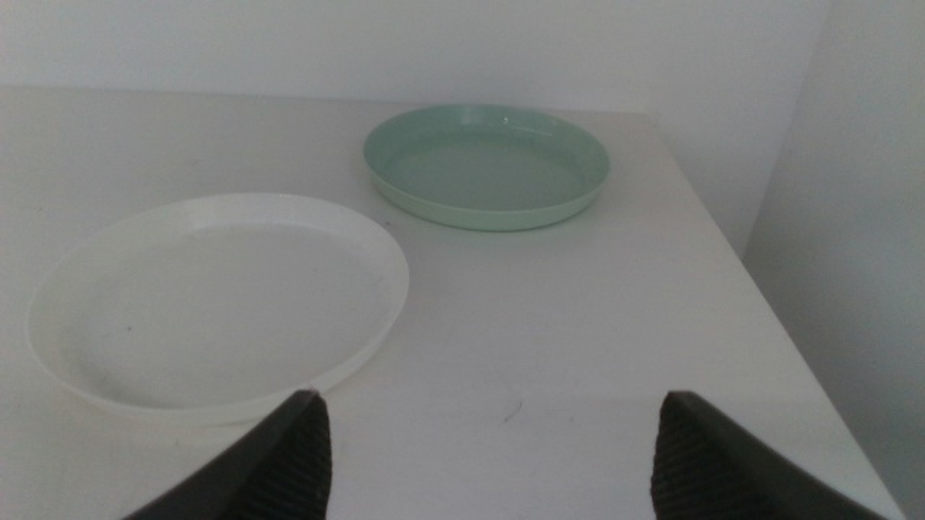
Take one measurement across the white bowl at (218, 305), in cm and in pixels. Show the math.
Actual size ≈ 18.8 cm
Edges: (28, 310), (402, 310)
Apparent size = 402 - 28 = 374 px
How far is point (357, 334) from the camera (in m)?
0.354
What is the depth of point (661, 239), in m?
0.454
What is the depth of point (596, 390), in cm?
33.2
